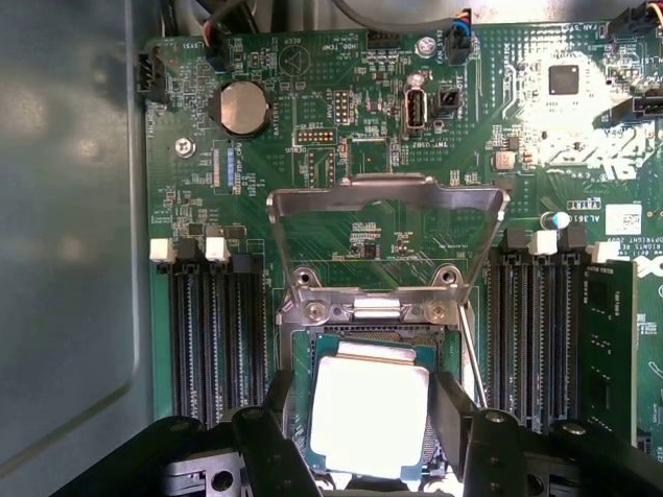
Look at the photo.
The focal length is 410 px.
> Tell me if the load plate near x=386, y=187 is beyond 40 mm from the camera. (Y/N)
Y.
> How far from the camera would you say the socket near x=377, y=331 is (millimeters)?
156 mm.
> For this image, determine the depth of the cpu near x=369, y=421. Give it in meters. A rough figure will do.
0.15 m.
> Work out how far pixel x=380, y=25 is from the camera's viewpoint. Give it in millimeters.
146 mm.
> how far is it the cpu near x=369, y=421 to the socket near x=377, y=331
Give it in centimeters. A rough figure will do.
3 cm.
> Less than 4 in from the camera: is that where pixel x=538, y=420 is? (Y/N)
N.
